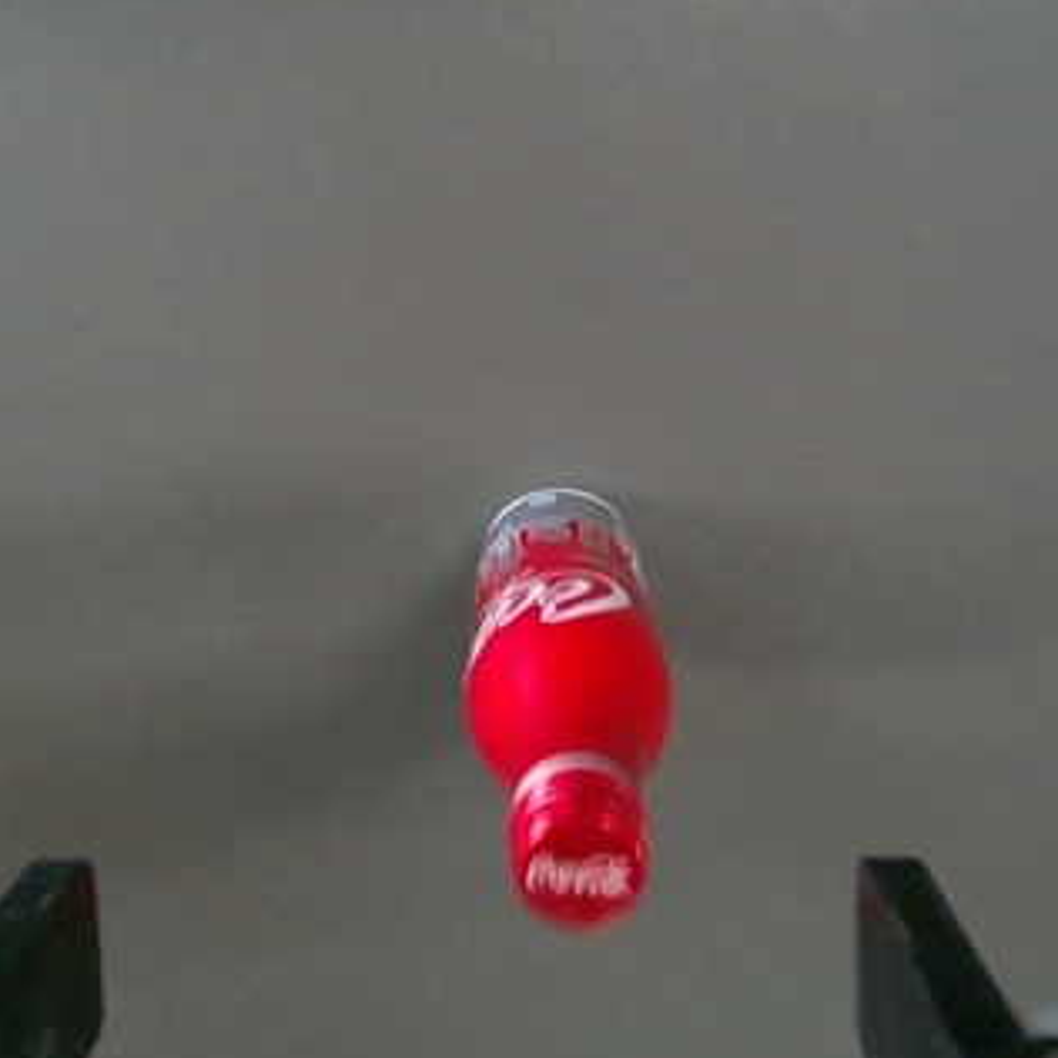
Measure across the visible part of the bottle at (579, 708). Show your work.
Actual size: about 4.5 cm
Edge pixels: (467, 708), (667, 708)
Apparent size = 667 - 467 = 200 px
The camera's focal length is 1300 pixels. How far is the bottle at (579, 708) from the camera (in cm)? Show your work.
Depth = focal length * actual size / apparent size = 1300 * 4.5 / 200 = 29.2 cm
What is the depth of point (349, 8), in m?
0.376
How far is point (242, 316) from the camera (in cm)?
39.4
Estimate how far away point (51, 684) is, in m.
0.419
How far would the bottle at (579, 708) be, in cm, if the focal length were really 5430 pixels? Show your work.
Depth = focal length * actual size / apparent size = 5430 * 4.5 / 200 = 122.2 cm
